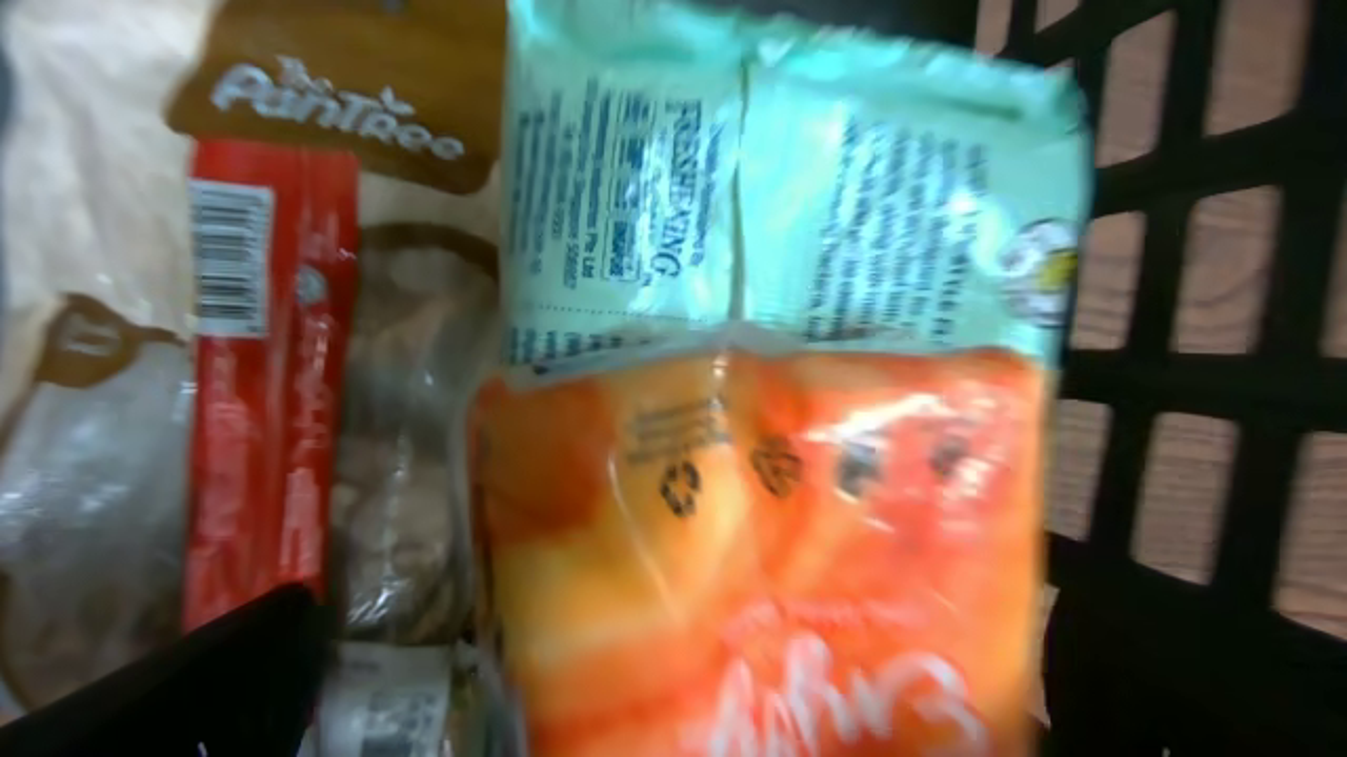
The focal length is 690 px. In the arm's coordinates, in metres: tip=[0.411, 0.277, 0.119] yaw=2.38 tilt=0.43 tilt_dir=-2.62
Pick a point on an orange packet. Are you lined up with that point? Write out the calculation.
Orange packet: pixel (779, 549)
Spot straight below the gripper: (669, 622)
Gap right in the picture ≈ 0.007 m
Gap up in the picture ≈ 0.019 m
Picture right, in the arm's axes = (cos(yaw), sin(yaw)) = (cos(2.38), sin(2.38)) = (-0.724, 0.690)
Picture up, in the arm's axes = (-sin(yaw), cos(yaw)) = (-0.690, -0.724)
Move = gap right × picture right + gap up × picture up = 0.007 × (-0.724, 0.690) + 0.019 × (-0.690, -0.724) = (-0.018, -0.009) m
New position = tip + move = (0.411, 0.277) + (-0.018, -0.009) = (0.393, 0.268) m
Length of the move = √((-0.018)² + (-0.009)²) = 0.02012 m
Lined up (within 0.02 m)? 0.02012 ≥ 0.02, so no
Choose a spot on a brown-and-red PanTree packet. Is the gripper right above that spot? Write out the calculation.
Brown-and-red PanTree packet: pixel (276, 316)
Spot straight below the gripper: (669, 622)
Gap right in the picture ≈ -0.077 m
Gap up in the picture ≈ 0.045 m
Picture right, in the arm's axes = (cos(yaw), sin(yaw)) = (cos(2.38), sin(2.38)) = (-0.724, 0.690)
Picture up, in the arm's axes = (-sin(yaw), cos(yaw)) = (-0.690, -0.724)
Move = gap right × picture right + gap up × picture up = -0.077 × (-0.724, 0.690) + 0.045 × (-0.690, -0.724) = (0.025, -0.086) m
New position = tip + move = (0.411, 0.277) + (0.025, -0.086) = (0.436, 0.191) m
Length of the move = √(0.025² + (-0.086)²) = 0.090 m
Lined up (within 0.02 m)? 0.090 ≥ 0.02, so no
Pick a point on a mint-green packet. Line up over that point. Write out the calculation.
Mint-green packet: pixel (800, 192)
Spot straight below the gripper: (669, 622)
Gap right in the picture ≈ 0.013 m
Gap up in the picture ≈ 0.056 m
Picture right, in the arm's axes = (cos(yaw), sin(yaw)) = (cos(2.38), sin(2.38)) = (-0.724, 0.690)
Picture up, in the arm's axes = (-sin(yaw), cos(yaw)) = (-0.690, -0.724)
Move = gap right × picture right + gap up × picture up = 0.013 × (-0.724, 0.690) + 0.056 × (-0.690, -0.724) = (-0.048, -0.032) m
New position = tip + move = (0.411, 0.277) + (-0.048, -0.032) = (0.363, 0.245) m
Length of the move = √((-0.048)² + (-0.032)²) = 0.058 m
Lined up already (within 0.02 m)? 0.058 ≥ 0.02, so no
